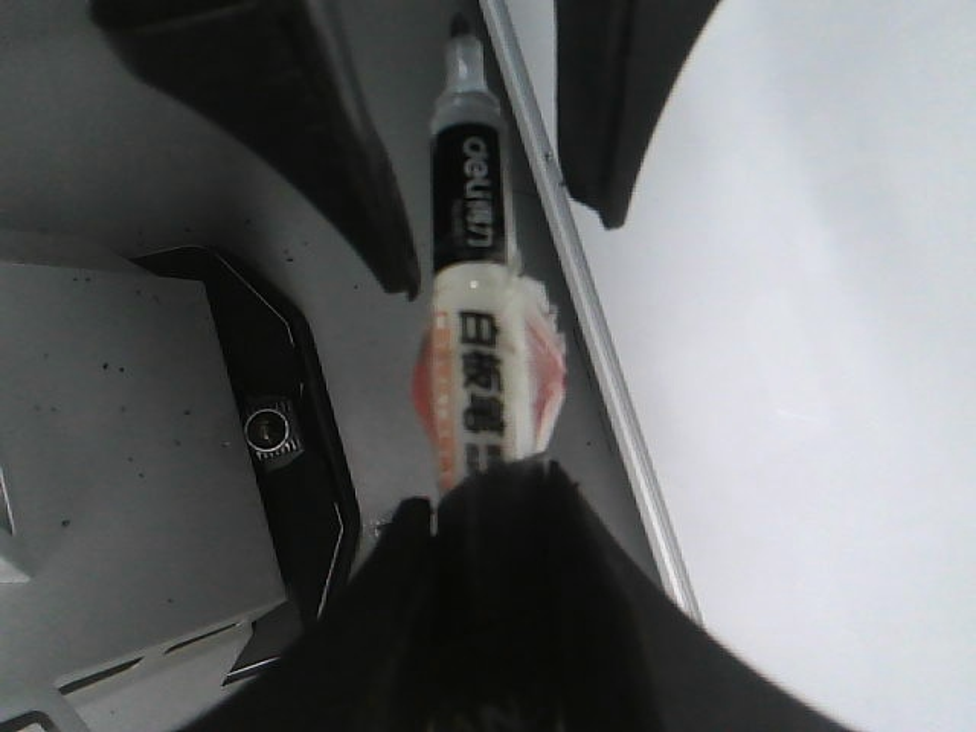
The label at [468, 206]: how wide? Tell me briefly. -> 0.012 metres, roughly.
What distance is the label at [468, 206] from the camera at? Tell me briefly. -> Estimated at 0.132 metres.
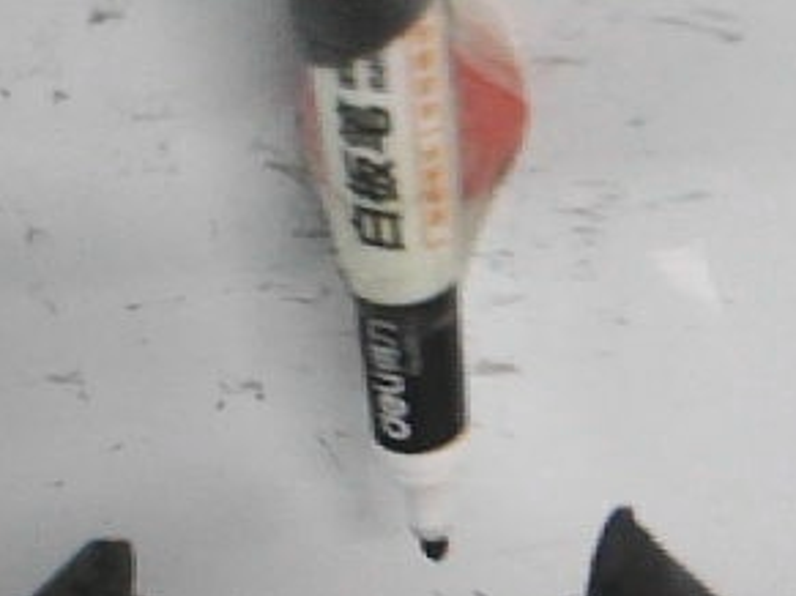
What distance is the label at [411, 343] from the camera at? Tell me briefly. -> Estimated at 0.175 metres.
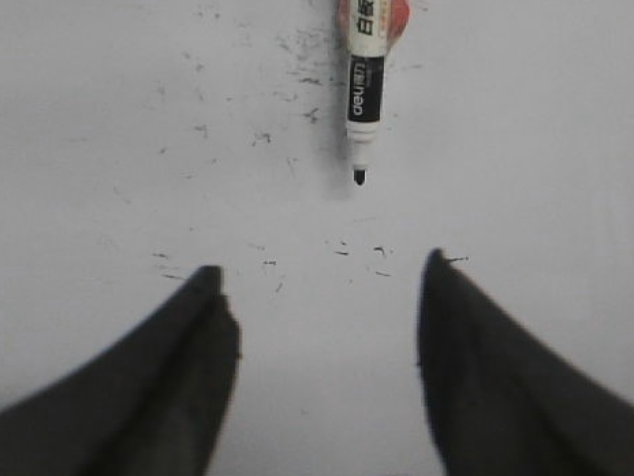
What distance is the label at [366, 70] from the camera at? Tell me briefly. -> Estimated at 0.255 metres.
